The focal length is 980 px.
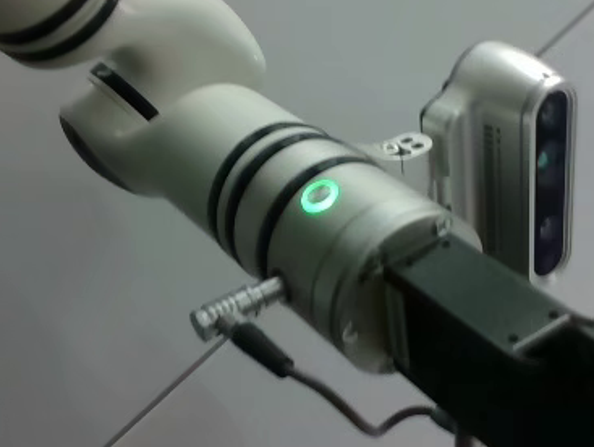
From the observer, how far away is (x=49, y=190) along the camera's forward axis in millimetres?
557

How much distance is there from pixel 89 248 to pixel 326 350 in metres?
0.163

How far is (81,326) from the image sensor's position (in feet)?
1.873

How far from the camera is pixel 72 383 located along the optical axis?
573mm

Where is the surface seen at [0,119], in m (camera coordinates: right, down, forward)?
(-0.161, -0.057, 0.545)

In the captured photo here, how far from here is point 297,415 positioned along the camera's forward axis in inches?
24.39

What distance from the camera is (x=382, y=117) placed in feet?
2.011

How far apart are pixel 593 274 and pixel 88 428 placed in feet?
1.149

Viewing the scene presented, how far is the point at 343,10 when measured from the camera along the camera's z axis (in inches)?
23.51

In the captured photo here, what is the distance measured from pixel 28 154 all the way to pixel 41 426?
15.5 cm

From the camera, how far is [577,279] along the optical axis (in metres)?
0.670

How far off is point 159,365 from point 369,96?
8.20 inches

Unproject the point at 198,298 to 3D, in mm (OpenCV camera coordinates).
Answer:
(-59, 45, 591)

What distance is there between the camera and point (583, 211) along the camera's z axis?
664 millimetres

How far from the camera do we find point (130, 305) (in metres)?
0.579

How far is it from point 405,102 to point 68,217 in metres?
0.217

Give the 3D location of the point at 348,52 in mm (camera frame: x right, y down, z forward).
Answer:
(32, -105, 602)

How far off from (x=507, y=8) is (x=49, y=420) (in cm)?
37.8
